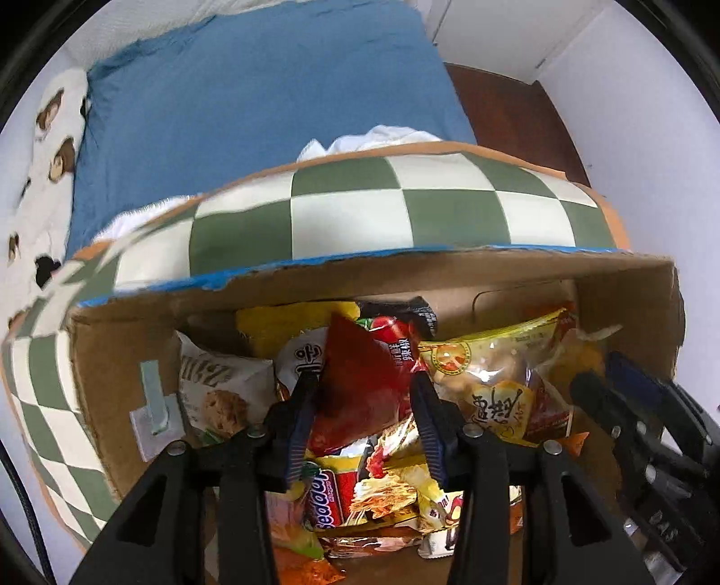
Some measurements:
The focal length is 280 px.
Tell me the distance between the camera and the point at (234, 273). Give it in centimetres. Answer in a sentence.
It's roughly 6.5 cm from the lens.
Between the point at (422, 505) and the point at (306, 101), how much farther out is the latter, in centimetres? Answer in a sentence.
That's about 37.9 cm.
The point at (360, 471) and the point at (467, 312): which is further from the camera? Answer in a sentence.
I'd go with the point at (467, 312).
How much distance separates the camera from the point at (249, 325), in centimetres? Answer in a sentence.
Its depth is about 14.2 cm.
How far off is the point at (598, 283) from whoever took this picture, in centimetres? Answer in a sentence.
Its depth is about 16.1 cm.
How far apart are the point at (422, 505) and the point at (234, 273) in real space, point to point, in centimetres? Tell me briefly.
Somewhere around 17.7 cm.
